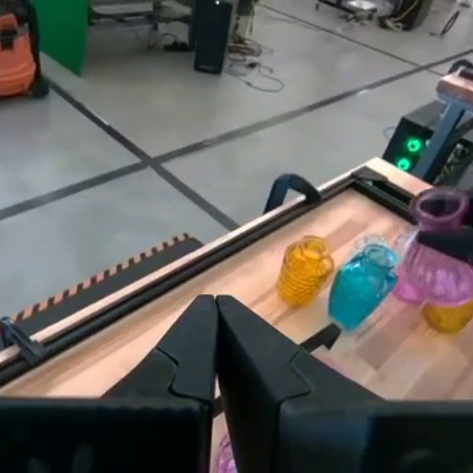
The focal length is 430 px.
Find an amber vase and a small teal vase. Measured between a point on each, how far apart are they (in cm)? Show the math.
Amber vase: at (306, 270), depth ≈ 60.3 cm
Small teal vase: at (365, 277), depth ≈ 57.0 cm
Offset in the image plane ≈ 7.1 cm
Depth offset = 60.3 - 57.0 = 3.3 cm
Distance = √(offset in the image plane² + depth offset²) = √(7.1² + 3.3²) = 7.8 cm
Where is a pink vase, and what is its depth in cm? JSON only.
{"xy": [438, 281], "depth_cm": 33.4}
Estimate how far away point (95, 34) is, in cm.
400.6
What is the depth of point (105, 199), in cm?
220.7
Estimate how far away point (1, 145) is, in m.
2.463
